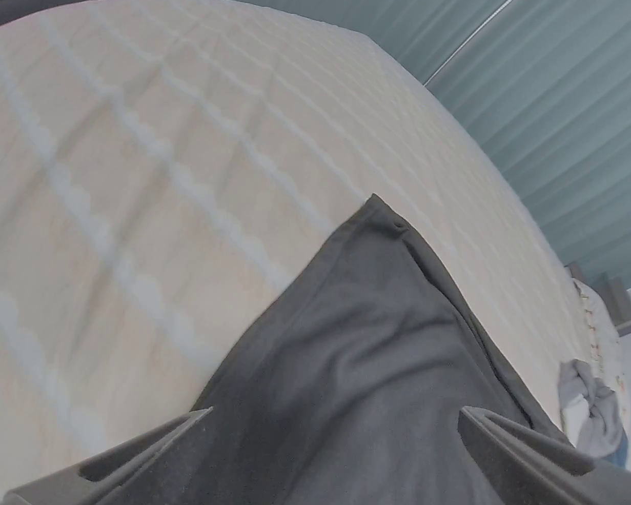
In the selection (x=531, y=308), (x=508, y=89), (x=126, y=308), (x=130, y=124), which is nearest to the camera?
(x=126, y=308)

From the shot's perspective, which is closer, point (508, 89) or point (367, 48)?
point (367, 48)

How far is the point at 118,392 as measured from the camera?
4.31 inches

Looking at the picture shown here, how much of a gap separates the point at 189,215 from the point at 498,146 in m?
1.47

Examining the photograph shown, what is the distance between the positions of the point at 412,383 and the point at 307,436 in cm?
10.6

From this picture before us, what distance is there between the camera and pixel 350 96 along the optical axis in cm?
43.9

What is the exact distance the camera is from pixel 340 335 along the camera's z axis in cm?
18.5

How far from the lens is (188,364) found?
5.32 inches

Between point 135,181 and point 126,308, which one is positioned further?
point 135,181

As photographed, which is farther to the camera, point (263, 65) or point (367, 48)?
point (367, 48)

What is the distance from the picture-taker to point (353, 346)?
18.6 centimetres

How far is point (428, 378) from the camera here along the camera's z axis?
208 mm

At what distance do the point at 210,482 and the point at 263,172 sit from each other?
23.2cm

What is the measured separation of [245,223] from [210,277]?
52mm

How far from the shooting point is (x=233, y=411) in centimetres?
12.7

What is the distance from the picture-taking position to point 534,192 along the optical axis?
44.23 inches

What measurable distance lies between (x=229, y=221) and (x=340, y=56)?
59.3 centimetres

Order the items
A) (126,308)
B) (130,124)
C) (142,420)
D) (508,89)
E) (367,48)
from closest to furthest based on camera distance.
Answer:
(142,420) < (126,308) < (130,124) < (367,48) < (508,89)

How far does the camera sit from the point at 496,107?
1.04m

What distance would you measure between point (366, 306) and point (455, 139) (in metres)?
0.76

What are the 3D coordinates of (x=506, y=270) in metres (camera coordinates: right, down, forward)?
(0.368, 0.027, 0.439)

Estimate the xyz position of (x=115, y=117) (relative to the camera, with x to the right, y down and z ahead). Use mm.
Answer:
(-170, -119, 186)

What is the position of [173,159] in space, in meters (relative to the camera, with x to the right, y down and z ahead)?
(-0.113, -0.076, 0.196)
